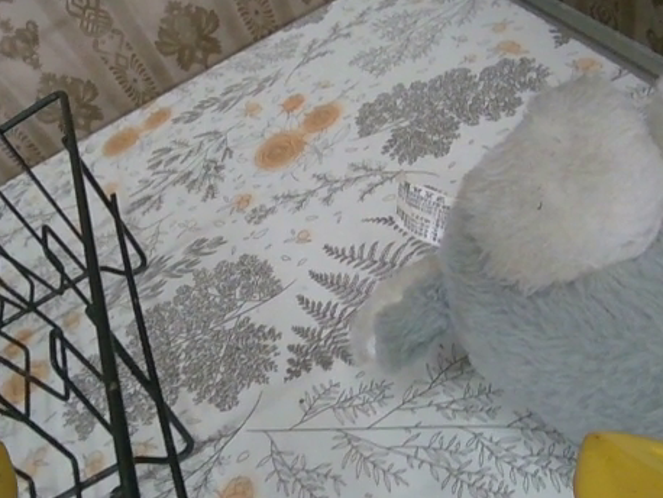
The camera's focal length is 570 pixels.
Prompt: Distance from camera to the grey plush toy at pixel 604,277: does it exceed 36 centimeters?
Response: no

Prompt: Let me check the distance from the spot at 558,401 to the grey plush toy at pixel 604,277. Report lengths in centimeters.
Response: 4.5

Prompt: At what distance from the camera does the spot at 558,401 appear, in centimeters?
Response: 18.8

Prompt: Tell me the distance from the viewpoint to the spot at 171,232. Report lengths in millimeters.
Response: 408

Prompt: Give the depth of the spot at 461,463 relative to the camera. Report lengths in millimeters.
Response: 247

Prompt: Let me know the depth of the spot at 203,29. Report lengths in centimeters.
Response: 55.6

